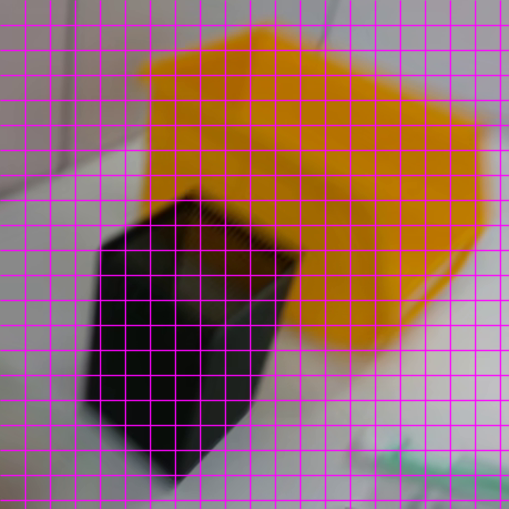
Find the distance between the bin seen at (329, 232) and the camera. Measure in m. 0.390m
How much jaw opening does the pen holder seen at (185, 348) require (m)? 0.097m
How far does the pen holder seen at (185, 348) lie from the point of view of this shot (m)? 0.306m
